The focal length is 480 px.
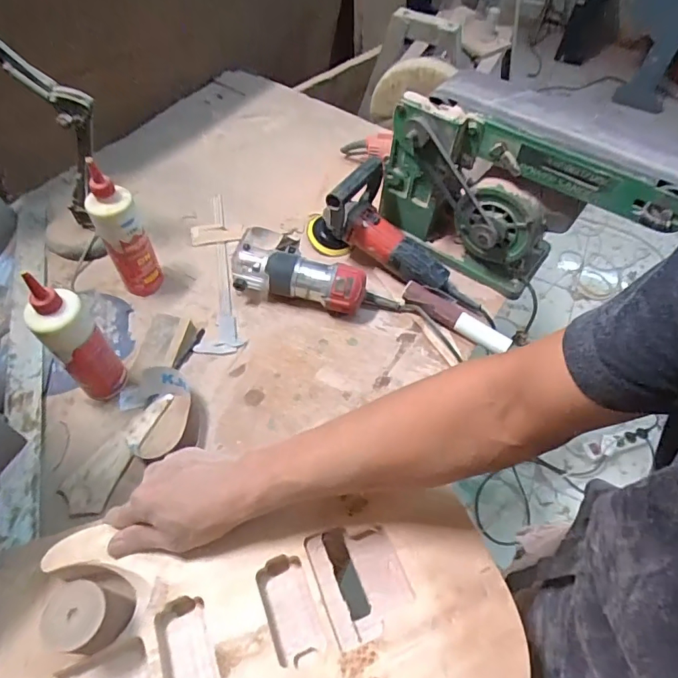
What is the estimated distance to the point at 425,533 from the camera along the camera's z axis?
44.2 centimetres

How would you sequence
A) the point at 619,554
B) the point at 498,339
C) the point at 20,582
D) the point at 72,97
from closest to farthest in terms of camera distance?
the point at 619,554
the point at 20,582
the point at 72,97
the point at 498,339

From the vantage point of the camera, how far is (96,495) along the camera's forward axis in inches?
24.09

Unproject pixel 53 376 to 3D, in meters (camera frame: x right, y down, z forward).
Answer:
(-0.418, 0.055, 0.699)

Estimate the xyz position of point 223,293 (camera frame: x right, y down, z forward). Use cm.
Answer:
(-19.4, -7.7, 80.3)

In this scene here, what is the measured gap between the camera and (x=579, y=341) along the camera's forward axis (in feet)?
0.95

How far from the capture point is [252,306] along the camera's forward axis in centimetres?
79.5

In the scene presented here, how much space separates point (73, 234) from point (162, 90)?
0.43 m

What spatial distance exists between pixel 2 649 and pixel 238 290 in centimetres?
52.5

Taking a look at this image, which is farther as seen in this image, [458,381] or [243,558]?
[243,558]

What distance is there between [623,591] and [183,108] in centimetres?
112.3

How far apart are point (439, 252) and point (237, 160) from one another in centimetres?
50.5

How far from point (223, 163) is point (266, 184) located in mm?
105

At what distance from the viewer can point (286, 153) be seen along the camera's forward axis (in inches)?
41.44

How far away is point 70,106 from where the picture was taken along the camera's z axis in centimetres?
65.1

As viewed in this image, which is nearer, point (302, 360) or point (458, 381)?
point (458, 381)

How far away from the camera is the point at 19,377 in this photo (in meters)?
0.69

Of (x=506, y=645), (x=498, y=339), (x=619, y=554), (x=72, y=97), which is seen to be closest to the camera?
(x=619, y=554)

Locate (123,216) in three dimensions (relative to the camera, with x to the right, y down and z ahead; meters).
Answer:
(-0.306, -0.175, 0.681)

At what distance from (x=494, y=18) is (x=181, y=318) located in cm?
139.0

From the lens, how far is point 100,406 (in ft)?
2.26

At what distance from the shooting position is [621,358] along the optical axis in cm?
26.5

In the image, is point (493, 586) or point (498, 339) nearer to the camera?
point (493, 586)
